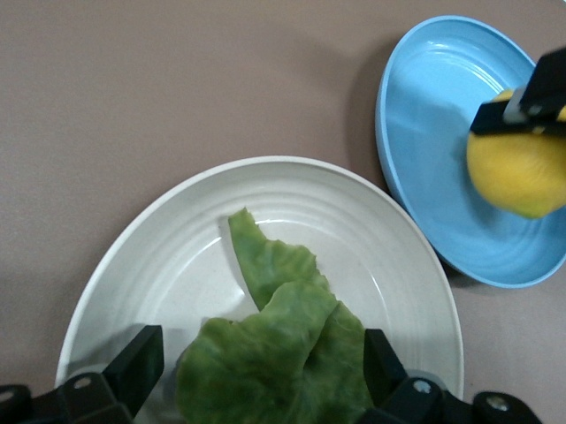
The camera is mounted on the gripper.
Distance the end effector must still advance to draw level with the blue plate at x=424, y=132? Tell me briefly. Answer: 9.1 cm ahead.
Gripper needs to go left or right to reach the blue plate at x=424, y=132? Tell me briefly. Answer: Confirmed: right.
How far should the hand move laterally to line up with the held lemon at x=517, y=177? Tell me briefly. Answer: Should be 14.9 cm right.
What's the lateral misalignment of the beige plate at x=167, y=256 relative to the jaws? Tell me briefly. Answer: Roughly 4.4 cm left for the beige plate at x=167, y=256.
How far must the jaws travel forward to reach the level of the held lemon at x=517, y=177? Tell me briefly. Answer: Around 4.6 cm forward.
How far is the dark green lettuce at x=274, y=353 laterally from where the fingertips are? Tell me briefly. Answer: Something like 0.5 cm right.
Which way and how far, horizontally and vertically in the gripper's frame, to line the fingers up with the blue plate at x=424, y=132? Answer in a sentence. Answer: The sideways and vertical offset from the gripper's axis to the blue plate at x=424, y=132 is 11.0 cm right and 11.4 cm up.
